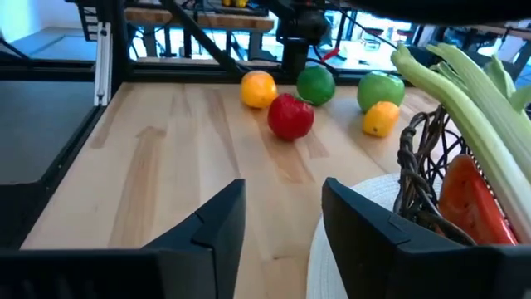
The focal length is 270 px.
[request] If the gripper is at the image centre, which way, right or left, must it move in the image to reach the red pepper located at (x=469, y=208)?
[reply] Right.
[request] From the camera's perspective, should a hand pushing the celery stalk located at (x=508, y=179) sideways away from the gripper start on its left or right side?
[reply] Left.
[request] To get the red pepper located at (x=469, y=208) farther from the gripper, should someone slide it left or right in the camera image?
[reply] Right.
